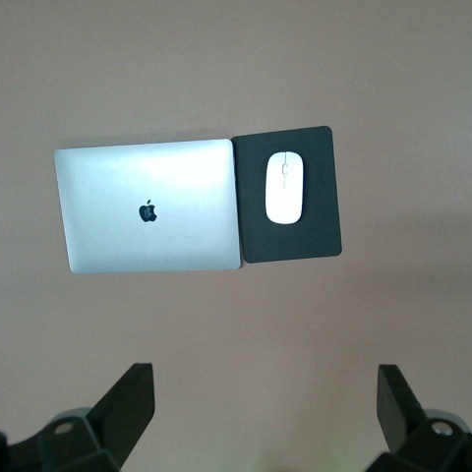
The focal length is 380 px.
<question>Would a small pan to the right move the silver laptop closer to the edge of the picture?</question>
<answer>yes</answer>
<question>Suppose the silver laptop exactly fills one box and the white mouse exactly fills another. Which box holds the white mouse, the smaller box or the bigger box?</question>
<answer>the smaller box</answer>
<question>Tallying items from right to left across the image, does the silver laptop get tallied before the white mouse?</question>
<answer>no</answer>
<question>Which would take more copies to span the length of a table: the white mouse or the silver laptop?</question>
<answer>the white mouse</answer>
